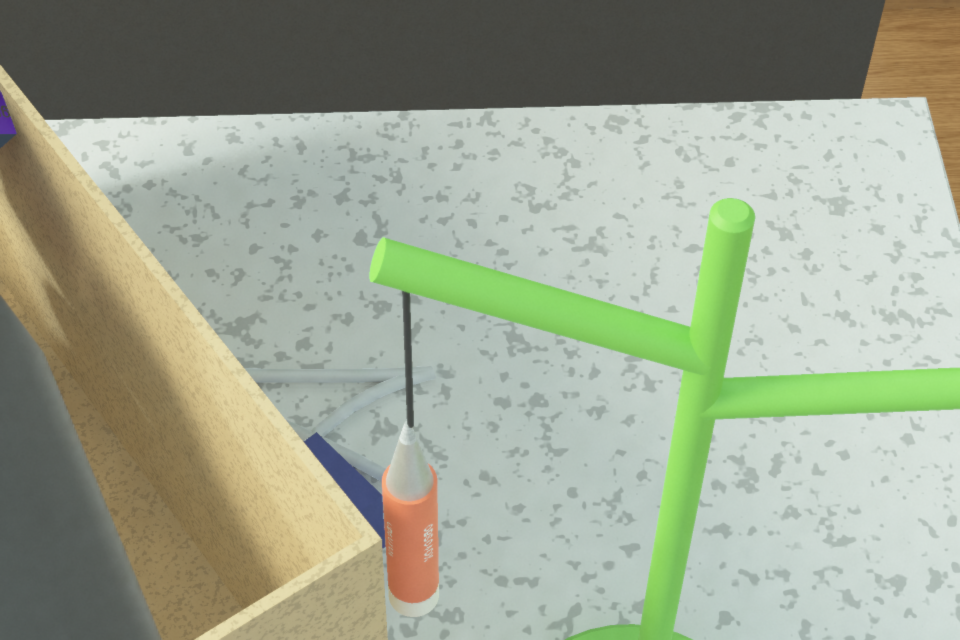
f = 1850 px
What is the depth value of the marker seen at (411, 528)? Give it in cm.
63.7 cm
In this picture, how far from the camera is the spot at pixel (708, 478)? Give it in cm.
88.6 cm
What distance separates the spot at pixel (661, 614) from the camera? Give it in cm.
68.6 cm
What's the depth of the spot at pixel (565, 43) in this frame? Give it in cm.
118.1 cm
